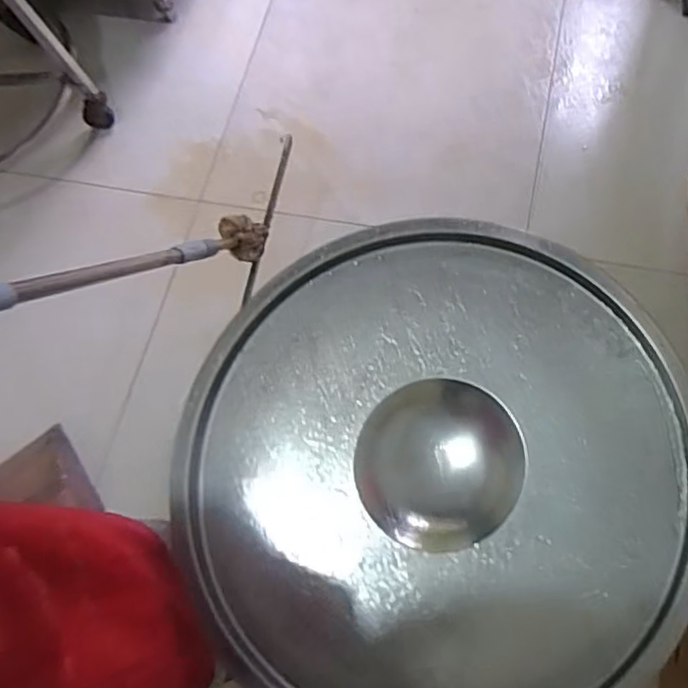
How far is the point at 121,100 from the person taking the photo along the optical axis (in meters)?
1.656

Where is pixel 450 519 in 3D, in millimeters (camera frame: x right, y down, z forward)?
(124, 202, 727)

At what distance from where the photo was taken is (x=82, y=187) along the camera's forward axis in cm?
155.0

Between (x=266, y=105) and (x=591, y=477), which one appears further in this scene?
(x=266, y=105)

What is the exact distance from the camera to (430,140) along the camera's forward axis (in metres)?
1.498

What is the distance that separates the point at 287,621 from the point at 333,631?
53 mm

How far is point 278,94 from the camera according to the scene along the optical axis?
158.2 centimetres

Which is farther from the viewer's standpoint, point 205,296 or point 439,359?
point 205,296

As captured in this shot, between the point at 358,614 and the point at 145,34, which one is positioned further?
the point at 145,34

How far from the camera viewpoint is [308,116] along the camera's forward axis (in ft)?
5.100

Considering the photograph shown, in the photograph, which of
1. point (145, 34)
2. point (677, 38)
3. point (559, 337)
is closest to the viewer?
point (559, 337)

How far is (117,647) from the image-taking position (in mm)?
648

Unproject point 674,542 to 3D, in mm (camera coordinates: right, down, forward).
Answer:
(363, 218, 658)

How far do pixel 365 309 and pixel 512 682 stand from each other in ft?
1.501

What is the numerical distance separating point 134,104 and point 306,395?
1180 millimetres

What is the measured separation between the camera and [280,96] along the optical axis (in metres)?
1.579

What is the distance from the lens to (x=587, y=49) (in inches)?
57.98

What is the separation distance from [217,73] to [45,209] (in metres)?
0.529

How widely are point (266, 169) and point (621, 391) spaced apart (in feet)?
3.429

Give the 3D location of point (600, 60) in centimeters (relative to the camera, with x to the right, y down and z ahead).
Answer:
(63.5, -70.6, 146.3)

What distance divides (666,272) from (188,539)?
1.119 metres

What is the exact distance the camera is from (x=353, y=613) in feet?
2.382

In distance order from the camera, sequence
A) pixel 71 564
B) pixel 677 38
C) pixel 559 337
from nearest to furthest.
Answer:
pixel 71 564 < pixel 559 337 < pixel 677 38
